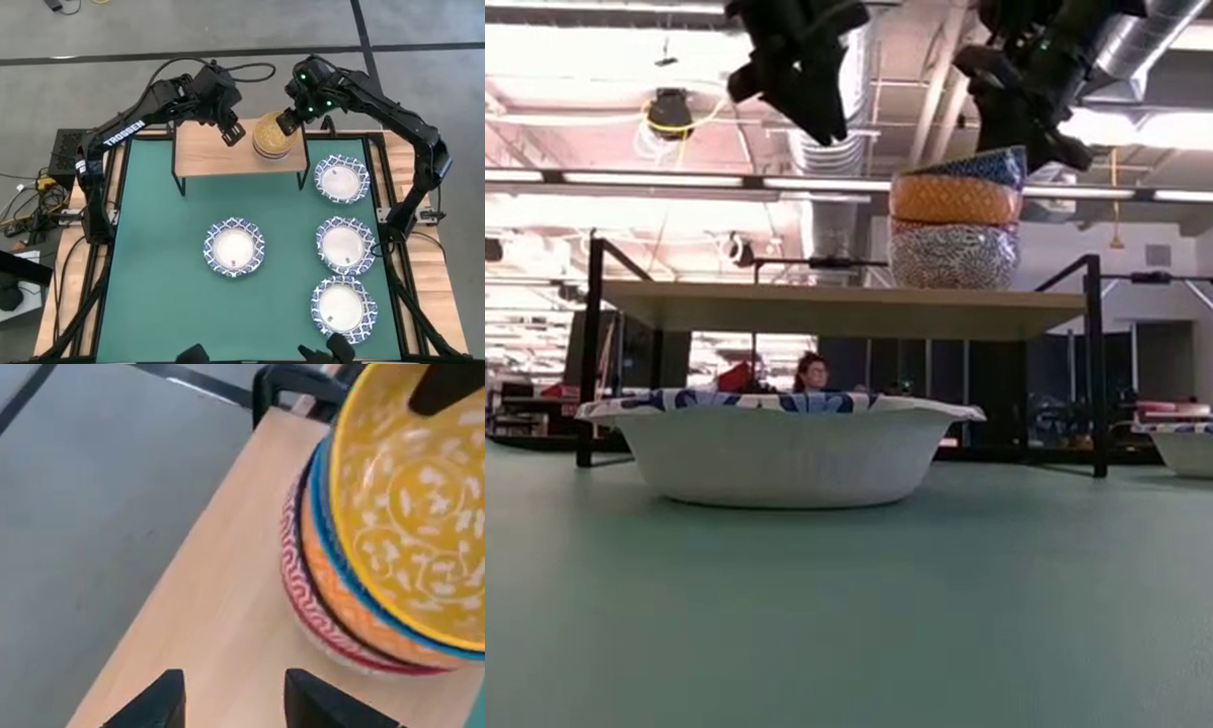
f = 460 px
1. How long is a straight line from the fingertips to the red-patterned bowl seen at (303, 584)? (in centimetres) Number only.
10.1
